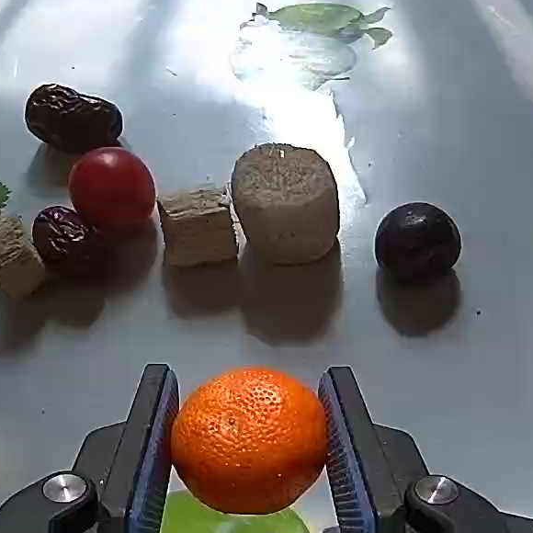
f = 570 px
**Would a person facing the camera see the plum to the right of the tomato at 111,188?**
no

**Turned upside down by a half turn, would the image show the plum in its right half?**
no

